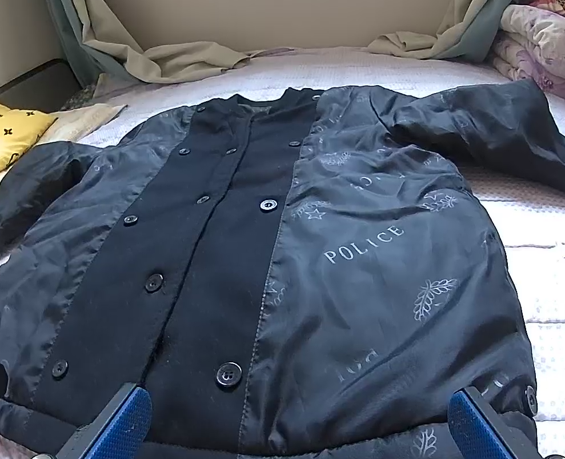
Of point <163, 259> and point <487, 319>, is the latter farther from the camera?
No.
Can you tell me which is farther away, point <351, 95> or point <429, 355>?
Point <351, 95>.
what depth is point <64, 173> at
Around 41.7 cm.
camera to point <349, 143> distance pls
Around 39.5 cm.
